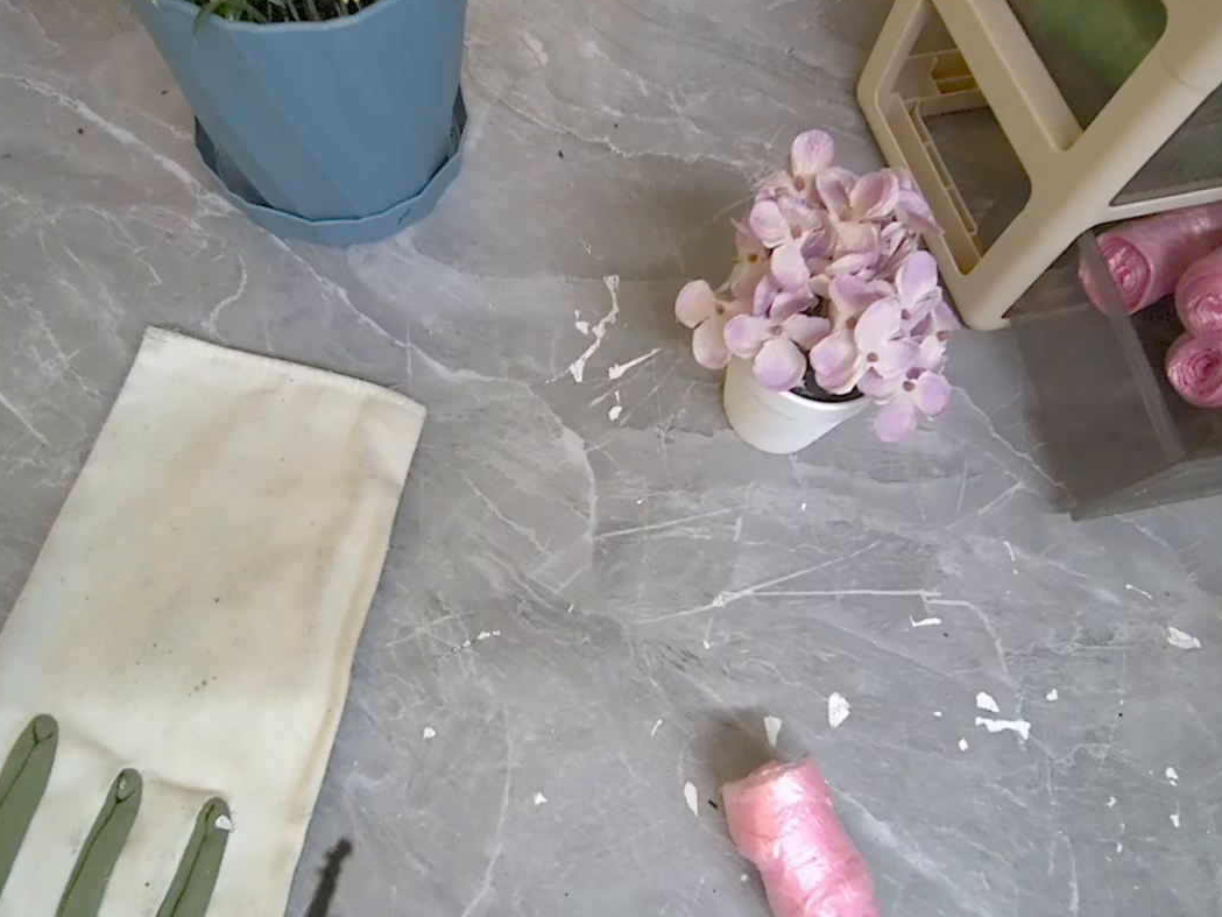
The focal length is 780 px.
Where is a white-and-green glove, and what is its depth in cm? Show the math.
Pixel: (93, 876)
Edges: (4, 625), (317, 789)
Size in pixels = √((317 − 4)² + (789 − 625)²) = 353 px
Real size ≈ 13.5 cm
Distance = focal length × real size ÷ size in pixels = 780 × 13.5 ÷ 353 = 29.8 cm
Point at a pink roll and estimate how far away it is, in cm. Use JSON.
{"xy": [785, 827], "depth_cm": 27.4}
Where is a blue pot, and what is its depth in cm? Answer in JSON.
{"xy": [326, 104], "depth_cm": 29.5}
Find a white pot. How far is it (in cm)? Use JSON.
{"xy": [777, 420], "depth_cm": 33.4}
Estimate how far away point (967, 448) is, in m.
0.375
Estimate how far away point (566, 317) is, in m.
0.381
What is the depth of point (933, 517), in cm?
36.0
